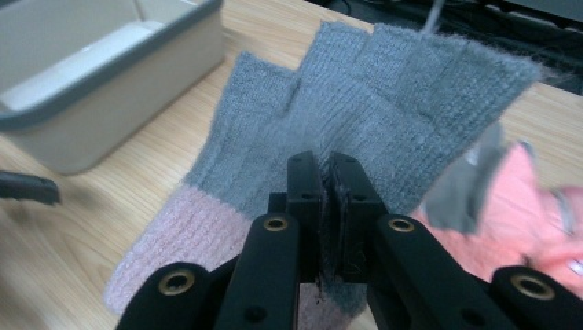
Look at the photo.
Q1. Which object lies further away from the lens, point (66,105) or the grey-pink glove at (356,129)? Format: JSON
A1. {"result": "point (66,105)"}

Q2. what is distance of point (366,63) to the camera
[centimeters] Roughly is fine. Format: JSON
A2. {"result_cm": 14}

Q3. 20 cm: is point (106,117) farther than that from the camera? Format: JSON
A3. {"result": true}

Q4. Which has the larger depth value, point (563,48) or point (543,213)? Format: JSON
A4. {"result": "point (563,48)"}

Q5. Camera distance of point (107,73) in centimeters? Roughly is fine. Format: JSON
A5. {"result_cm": 26}

